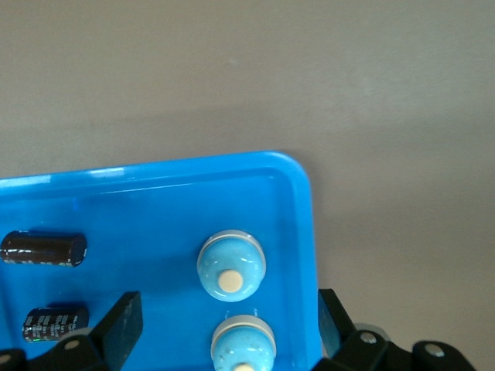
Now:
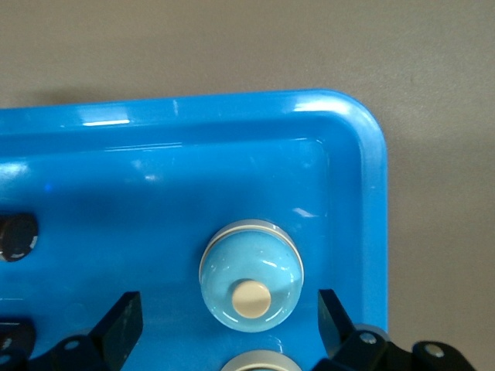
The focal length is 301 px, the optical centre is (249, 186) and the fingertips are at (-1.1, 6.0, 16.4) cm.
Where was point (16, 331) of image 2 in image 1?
[79, 311]
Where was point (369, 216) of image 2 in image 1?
[300, 226]
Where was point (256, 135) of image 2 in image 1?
[229, 177]
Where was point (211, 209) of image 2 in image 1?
[202, 224]
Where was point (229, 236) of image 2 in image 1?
[216, 242]
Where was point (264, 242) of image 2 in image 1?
[238, 245]
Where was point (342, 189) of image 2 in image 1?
[285, 209]
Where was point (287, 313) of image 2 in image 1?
[255, 287]
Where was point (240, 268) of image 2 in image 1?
[223, 262]
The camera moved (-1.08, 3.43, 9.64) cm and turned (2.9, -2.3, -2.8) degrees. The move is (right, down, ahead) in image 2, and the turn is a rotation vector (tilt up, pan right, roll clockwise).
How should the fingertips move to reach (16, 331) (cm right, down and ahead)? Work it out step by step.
Same point in image 1: (79, 311)
Lens distortion: small
Without the rotation = (79, 311) rotated by (-2.9, 2.3, 2.8) degrees = (85, 318)
Shift in x = 85 - 16 = 69 px
Pixels from centre = 85 - 249 = -164 px
Depth = (focal length · move right - pixels from centre · move ahead) / shift = (301 · (-1.08) - (-164) · 9.64) / 69 = (-325.08 - (-1580.96)) / 69 = 1255.88 / 69 = 18.2 cm
Right of the camera ≈ -14.2 cm
Down from the camera ≈ 9.0 cm
Offset = (right, down, depth) - fingertips = (-14.2, 9.0, 18.2) - (-1.1, 6.0, 16.4) = (-13.1, 3.0, 1.8) cm
Would the fingertips close on that exact spot? no
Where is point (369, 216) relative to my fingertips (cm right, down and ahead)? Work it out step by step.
Same point in image 1: (300, 226)
Lens distortion: small
Without the rotation = (300, 226) rotated by (-2.9, 2.3, 2.8) degrees = (311, 245)
Shift in x = 311 - 369 = -58 px
Pixels from centre = 311 - 249 = 62 px
Depth = (focal length · move right - pixels from centre · move ahead) / shift = (301 · (-1.08) - 62 · 9.64) / (-58) = (-325.08 - 597.68) / (-58) = -922.76 / (-58) = 15.9 cm
Right of the camera = (x - centre x) · depth / focal length = (369 - 249) · 15.9 / 301 = 6.3 cm
Down from the camera = (y - centre y) · depth / focal length = (216 - 186) · 15.9 / 301 = 1.6 cm
Offset = (right, down, depth) - fingertips = (6.3, 1.6, 15.9) - (-1.1, 6.0, 16.4) = (7.4, -4.4, -0.5) cm
Would the fingertips close on that exact spot? no
